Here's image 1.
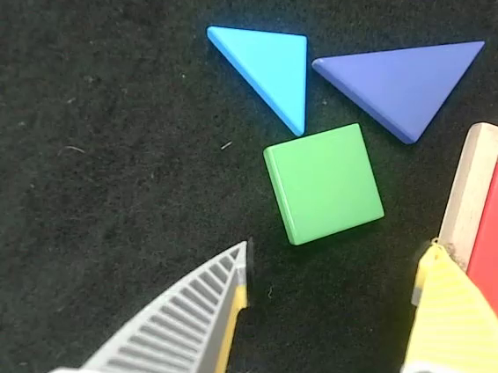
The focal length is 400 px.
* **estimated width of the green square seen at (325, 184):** 36mm.
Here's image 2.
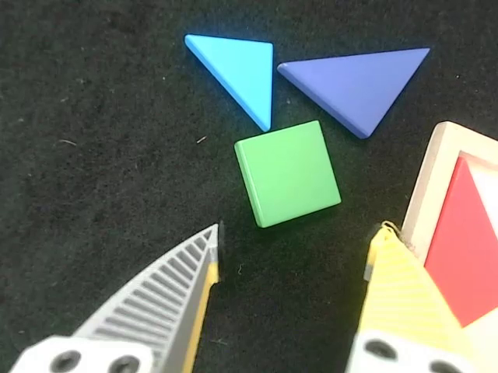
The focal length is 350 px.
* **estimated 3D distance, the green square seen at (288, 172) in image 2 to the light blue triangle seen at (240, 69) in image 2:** 44mm.
